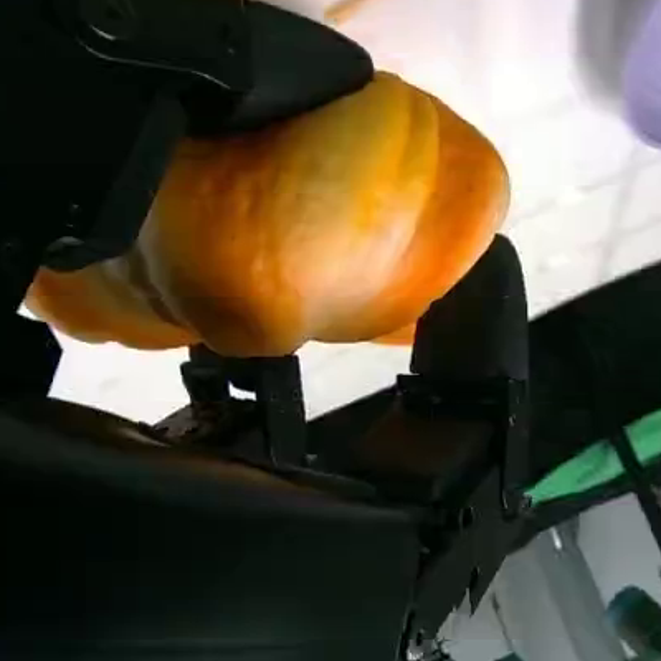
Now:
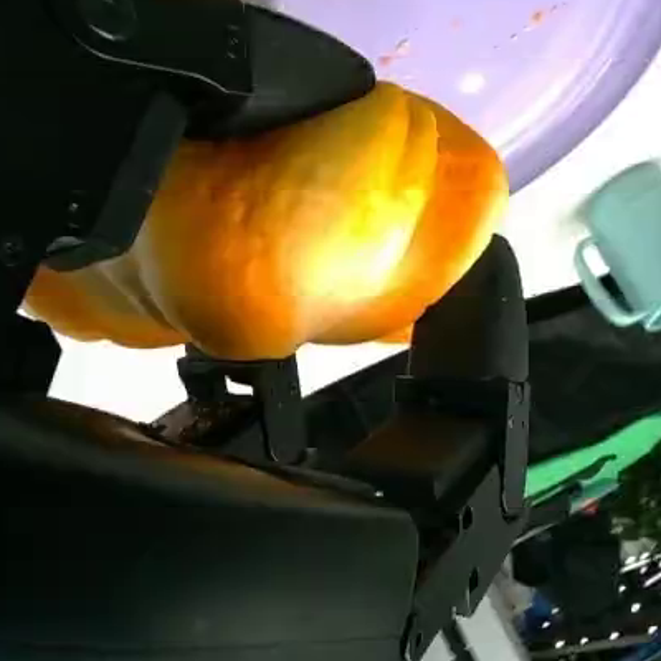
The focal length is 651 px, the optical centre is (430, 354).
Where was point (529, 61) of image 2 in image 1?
out of view
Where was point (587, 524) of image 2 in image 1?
out of view
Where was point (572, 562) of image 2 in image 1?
out of view
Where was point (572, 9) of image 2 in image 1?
out of view
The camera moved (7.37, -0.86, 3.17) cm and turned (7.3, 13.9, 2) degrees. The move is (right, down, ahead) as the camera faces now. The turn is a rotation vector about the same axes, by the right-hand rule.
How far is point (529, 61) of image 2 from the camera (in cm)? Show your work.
In image 1: out of view, so can't triangulate
Depth ≈ 28.1 cm
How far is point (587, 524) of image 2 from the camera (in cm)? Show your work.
In image 1: out of view, so can't triangulate
Depth ≈ 353.1 cm
